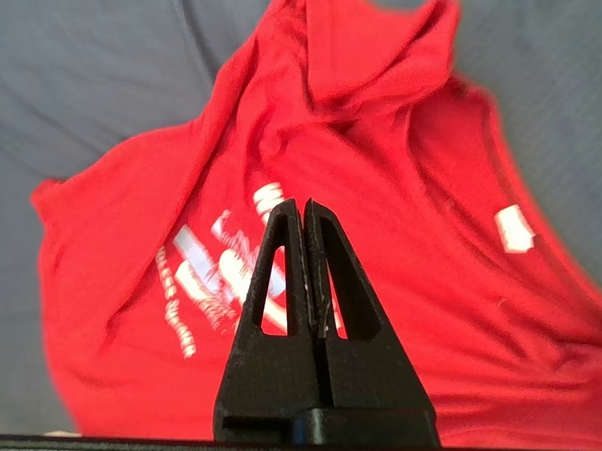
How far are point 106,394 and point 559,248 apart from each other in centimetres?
46.8

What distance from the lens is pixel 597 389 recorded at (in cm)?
27.7

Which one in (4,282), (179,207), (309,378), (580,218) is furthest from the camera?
(4,282)

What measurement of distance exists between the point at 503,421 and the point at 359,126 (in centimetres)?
24.2

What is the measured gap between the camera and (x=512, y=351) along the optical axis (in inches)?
11.59

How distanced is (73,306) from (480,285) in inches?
17.11

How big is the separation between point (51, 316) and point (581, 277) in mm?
541

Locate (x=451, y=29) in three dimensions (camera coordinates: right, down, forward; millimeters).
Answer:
(99, -130, 280)

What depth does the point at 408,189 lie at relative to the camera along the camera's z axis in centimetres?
32.3

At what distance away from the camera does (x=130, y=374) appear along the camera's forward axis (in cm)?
43.8

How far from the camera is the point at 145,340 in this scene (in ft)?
1.412

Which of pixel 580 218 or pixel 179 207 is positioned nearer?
pixel 580 218

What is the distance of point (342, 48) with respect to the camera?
1.046ft

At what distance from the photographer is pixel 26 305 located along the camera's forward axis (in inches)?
20.24

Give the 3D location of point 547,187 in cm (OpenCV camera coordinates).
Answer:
(16.9, -2.6, 29.6)

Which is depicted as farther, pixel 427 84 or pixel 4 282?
pixel 4 282

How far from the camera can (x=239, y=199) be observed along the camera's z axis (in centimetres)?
36.8

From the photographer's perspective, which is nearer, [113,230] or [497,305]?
[497,305]

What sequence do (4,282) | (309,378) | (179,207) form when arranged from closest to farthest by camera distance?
(309,378) < (179,207) < (4,282)

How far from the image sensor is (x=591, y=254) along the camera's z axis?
11.36 inches

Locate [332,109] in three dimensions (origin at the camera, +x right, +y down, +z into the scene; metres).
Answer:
(0.024, -0.091, 0.325)

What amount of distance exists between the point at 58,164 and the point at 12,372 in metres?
0.292

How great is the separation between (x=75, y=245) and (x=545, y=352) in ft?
1.571
